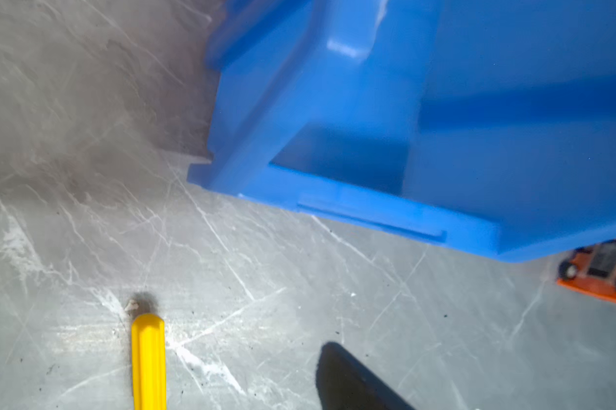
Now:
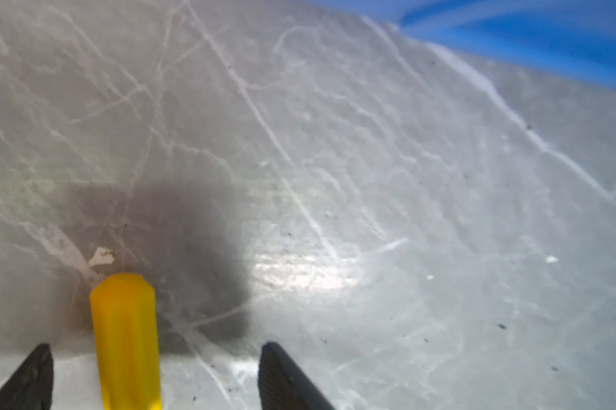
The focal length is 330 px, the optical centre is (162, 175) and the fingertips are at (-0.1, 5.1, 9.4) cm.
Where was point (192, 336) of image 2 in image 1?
[181, 350]
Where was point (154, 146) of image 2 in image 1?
[161, 244]
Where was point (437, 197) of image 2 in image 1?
[297, 265]
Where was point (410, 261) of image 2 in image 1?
[289, 299]
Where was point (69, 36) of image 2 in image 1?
[122, 192]
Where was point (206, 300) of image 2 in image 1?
[188, 328]
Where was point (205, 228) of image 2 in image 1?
[187, 286]
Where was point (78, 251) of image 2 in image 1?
[119, 303]
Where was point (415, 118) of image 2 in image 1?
[282, 227]
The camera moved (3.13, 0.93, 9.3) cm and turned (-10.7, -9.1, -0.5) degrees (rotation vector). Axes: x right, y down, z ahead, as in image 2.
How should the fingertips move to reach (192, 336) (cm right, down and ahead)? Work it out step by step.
Match in image 1: (181, 350)
Lens distortion: small, but non-square pixels can throw off triangulation
Depth ≈ 10.9 cm
Right of the camera ≈ 1.0 cm
Down from the camera ≈ 5.0 cm
Offset = (right, down, depth) - fingertips = (1.0, 5.0, 10.9) - (-0.1, 5.1, 9.4) = (1.1, -0.1, 1.5) cm
Between the fingers? maybe
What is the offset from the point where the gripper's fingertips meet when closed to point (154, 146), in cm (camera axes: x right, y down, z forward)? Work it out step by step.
Match in image 1: (161, 244)
Lens distortion: small
With the camera's turn undone = (161, 244) rotated by (10.7, 9.1, 0.5) degrees = (213, 182)
Parallax in x = 213 - 154 = 59 px
Pixels from centre = 213 - 162 = 51 px
Depth = (focal length · move right - pixels from centre · move ahead) / parallax = (330 · 3.13 - 51 · 9.3) / 59 = (1032.9 - 474.3) / 59 = 558.6 / 59 = 9.5 cm
Right of the camera = (x - centre x) · depth / focal length = (154 - 162) · 9.5 / 330 = -0.2 cm
Down from the camera = (y - centre y) · depth / focal length = (146 - 175) · 9.5 / 330 = -0.8 cm
Offset = (right, down, depth) - fingertips = (-0.2, -0.8, 9.5) - (-0.1, 5.1, 9.4) = (-0.1, -5.9, 0.1) cm
Between the fingers? no
